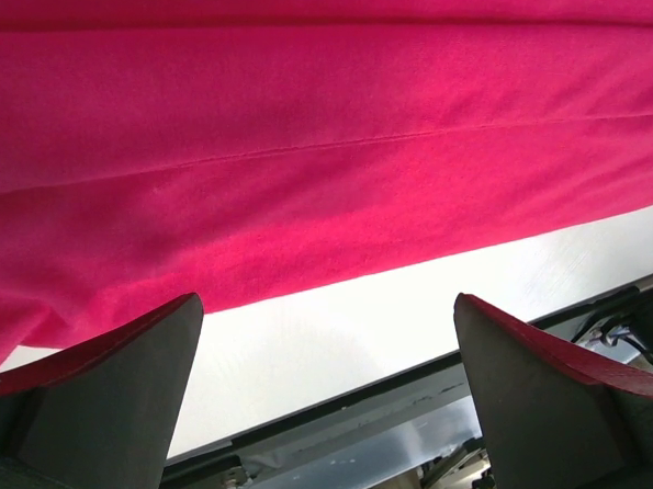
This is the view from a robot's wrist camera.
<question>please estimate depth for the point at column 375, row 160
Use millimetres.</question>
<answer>153</answer>
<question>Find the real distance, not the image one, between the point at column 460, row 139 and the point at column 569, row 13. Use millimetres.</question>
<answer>50</answer>
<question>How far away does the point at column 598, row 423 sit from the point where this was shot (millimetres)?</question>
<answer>69</answer>
